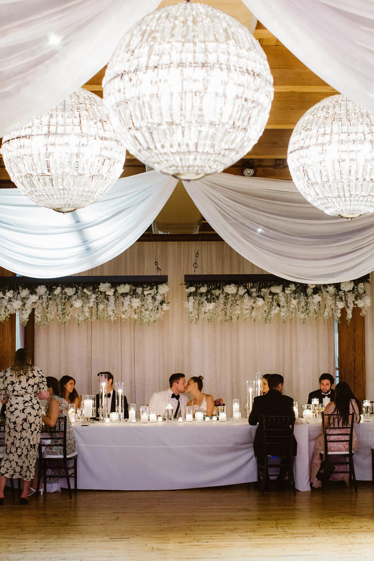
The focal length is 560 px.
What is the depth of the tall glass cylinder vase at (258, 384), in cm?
718.8
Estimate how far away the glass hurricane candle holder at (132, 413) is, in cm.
655.5
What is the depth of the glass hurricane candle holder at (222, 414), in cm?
667.2
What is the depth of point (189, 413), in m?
6.586
